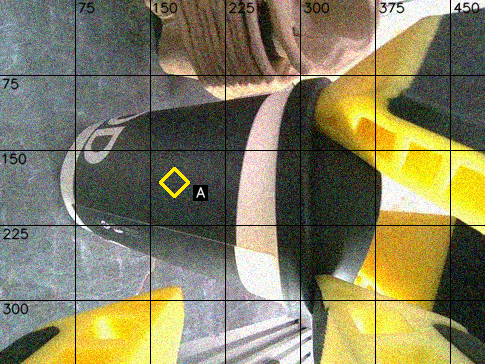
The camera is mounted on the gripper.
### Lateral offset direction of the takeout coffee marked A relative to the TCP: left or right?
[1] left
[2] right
1

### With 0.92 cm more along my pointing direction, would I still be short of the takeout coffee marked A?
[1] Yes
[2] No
1

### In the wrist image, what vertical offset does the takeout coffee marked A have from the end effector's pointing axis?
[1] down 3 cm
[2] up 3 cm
2

